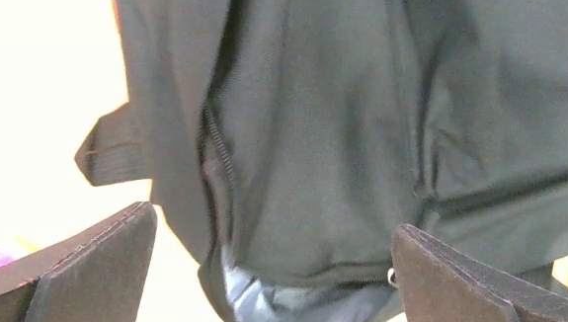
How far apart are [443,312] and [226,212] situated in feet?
0.416

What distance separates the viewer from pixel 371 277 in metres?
0.298

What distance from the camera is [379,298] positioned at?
11.08 inches

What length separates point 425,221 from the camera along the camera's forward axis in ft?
0.993

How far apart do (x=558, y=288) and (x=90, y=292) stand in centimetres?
38.6

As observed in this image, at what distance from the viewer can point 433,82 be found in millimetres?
303

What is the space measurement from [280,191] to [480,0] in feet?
0.632

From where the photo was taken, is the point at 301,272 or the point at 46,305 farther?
the point at 301,272

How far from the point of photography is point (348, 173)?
304 mm

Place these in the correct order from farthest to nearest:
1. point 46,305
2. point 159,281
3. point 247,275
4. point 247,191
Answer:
point 159,281 → point 247,275 → point 247,191 → point 46,305

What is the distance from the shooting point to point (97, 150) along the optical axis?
0.293 m

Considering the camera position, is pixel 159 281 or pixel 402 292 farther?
pixel 159 281

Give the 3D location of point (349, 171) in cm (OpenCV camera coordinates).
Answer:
(4.6, 0.8, 30.4)

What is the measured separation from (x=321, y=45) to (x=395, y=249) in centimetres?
16.7

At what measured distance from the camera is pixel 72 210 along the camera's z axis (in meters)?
0.303

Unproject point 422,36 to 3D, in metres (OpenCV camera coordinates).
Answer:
(0.095, -0.086, 0.300)

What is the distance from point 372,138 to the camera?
30.5 cm

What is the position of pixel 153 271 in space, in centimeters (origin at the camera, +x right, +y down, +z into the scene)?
(-9.7, 8.2, 31.1)

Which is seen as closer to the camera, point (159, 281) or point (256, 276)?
point (256, 276)

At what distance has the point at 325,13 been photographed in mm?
269

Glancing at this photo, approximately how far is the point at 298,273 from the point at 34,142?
8.28 inches

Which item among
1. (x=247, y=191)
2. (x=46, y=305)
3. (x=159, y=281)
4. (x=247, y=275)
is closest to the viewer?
(x=46, y=305)

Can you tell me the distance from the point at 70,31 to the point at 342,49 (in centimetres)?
20.0
